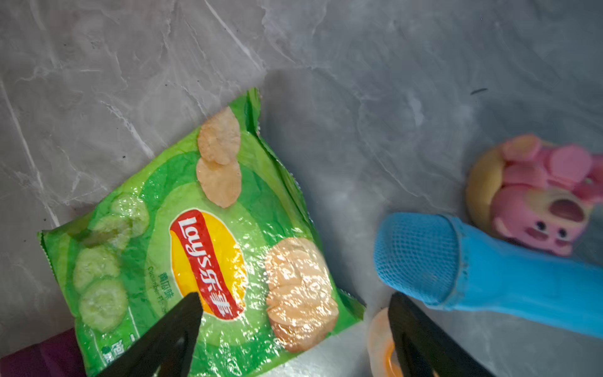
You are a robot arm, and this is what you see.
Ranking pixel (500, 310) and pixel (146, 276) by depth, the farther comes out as pixel (146, 276).
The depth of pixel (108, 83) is 20.4 centimetres.
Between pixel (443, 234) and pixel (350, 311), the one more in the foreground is pixel (443, 234).
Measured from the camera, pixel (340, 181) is 16.0 centimetres away.
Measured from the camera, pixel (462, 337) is 14.0 centimetres away.
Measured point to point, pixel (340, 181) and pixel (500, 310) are 10.7 centimetres apart.
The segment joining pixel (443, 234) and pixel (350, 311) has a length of 7.7 centimetres.
